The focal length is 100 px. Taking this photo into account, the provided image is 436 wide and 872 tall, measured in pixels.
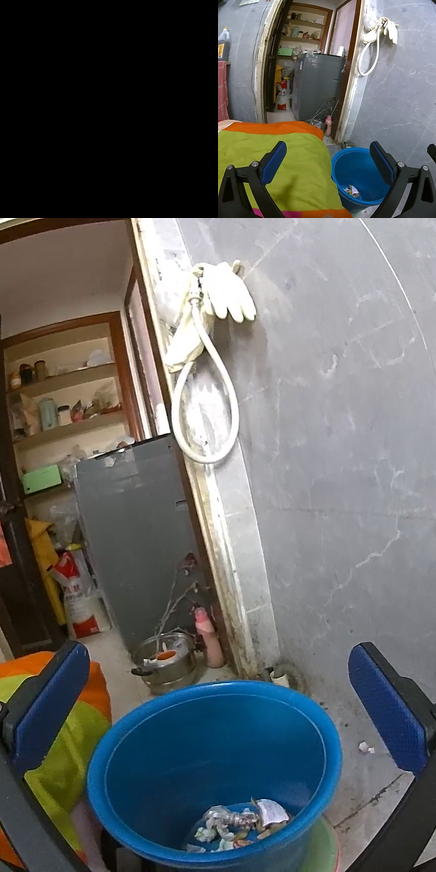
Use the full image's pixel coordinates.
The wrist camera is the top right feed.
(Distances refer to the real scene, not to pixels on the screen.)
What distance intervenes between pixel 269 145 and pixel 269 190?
12.4 centimetres

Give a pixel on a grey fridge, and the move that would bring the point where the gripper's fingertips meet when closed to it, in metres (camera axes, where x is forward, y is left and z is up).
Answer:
(316,87), offset (0.952, 0.110, 0.271)

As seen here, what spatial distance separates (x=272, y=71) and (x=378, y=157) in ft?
4.870

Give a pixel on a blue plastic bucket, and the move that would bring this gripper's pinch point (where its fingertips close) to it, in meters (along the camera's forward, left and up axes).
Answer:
(353, 161), offset (0.271, -0.117, -0.189)

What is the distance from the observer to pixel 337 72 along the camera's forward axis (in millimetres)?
1109

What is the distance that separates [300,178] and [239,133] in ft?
0.740

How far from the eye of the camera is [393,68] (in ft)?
1.823

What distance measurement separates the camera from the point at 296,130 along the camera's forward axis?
0.287m

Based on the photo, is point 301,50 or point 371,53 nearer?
point 371,53

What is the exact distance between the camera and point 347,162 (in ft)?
1.291

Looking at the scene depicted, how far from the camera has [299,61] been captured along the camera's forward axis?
1094 millimetres

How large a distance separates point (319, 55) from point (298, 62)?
336 millimetres

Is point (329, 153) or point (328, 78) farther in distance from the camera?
point (328, 78)

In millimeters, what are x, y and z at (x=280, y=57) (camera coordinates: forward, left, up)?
(1444, 762, 860)

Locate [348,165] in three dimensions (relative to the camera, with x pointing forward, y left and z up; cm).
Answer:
(40.2, -9.6, -24.9)

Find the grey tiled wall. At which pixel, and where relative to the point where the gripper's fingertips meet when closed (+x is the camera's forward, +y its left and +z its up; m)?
[410, 100], offset (0.328, -0.492, 0.094)

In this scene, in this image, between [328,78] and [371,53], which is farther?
[328,78]

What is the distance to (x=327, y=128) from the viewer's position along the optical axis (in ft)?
3.542

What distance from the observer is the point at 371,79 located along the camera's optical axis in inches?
30.09

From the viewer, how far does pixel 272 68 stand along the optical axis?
3.897 ft
